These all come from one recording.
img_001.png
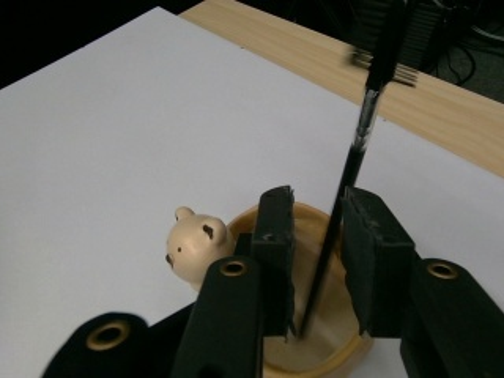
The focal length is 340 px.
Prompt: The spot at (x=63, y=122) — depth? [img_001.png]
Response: Roughly 388 millimetres.

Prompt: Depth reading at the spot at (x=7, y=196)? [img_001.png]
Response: Roughly 334 millimetres.

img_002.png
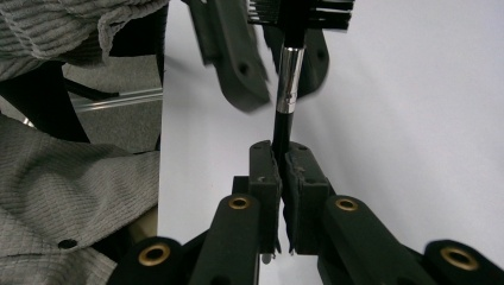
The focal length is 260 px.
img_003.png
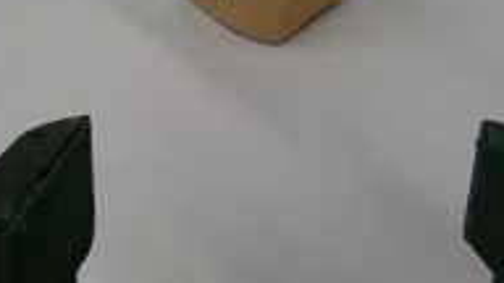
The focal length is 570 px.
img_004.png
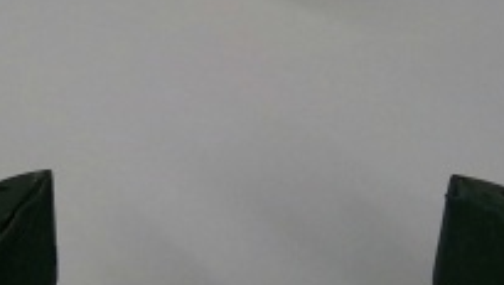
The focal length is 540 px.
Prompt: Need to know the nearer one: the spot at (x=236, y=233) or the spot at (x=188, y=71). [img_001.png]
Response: The spot at (x=236, y=233).

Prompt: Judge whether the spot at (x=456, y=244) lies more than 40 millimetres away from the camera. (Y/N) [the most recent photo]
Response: Y.

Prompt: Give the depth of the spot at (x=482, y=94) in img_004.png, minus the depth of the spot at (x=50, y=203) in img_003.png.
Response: 126 millimetres.

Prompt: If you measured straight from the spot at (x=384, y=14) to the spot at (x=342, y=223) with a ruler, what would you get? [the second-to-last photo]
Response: Roughly 109 millimetres.

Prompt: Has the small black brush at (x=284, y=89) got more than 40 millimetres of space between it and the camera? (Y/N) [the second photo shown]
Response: Y.

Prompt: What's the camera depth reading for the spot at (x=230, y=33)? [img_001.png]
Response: Roughly 468 millimetres.

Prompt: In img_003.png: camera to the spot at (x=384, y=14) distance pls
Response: Roughly 261 millimetres.

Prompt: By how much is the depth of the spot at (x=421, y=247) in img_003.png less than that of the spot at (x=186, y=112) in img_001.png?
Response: 152 millimetres.

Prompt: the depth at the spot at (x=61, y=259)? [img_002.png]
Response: Roughly 243 millimetres.

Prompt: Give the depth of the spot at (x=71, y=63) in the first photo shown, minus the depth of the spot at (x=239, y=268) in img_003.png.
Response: 271 millimetres.

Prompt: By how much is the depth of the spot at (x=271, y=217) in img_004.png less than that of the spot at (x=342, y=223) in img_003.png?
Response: 29 millimetres.

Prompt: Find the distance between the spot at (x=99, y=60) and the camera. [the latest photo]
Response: Roughly 236 millimetres.

